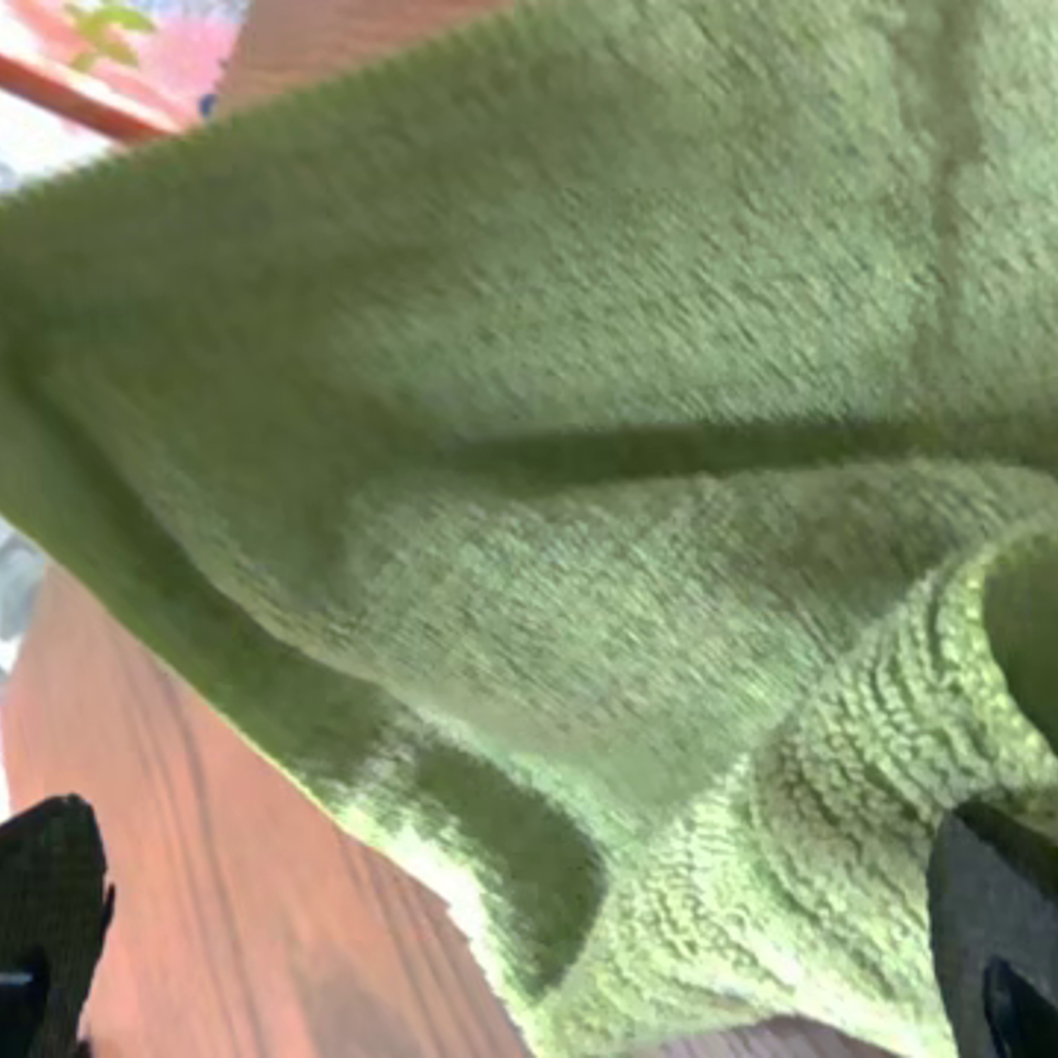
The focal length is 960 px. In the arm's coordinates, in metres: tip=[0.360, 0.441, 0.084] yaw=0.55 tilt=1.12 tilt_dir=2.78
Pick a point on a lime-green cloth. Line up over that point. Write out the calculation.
Lime-green cloth: at (727, 415)
Spot straight below the gripper: (702, 876)
Gap right in the picture ≈ 0.001 m
Gap up in the picture ≈ 0.064 m
Picture right, in the arm's axes = (cos(yaw), sin(yaw)) = (cos(0.55), sin(0.55)) = (0.853, 0.523)
Picture up, in the arm's axes = (-sin(yaw), cos(yaw)) = (-0.523, 0.853)
Move = gap right × picture right + gap up × picture up = 0.001 × (0.853, 0.523) + 0.064 × (-0.523, 0.853) = (-0.033, 0.055) m
New position = tip + move = (0.360, 0.441) + (-0.033, 0.055) = (0.327, 0.496) m
Distance to move = √((-0.033)² + 0.055²) = 0.064 m
Lined up already (within 0.02 m)? 0.064 ≥ 0.02, so no
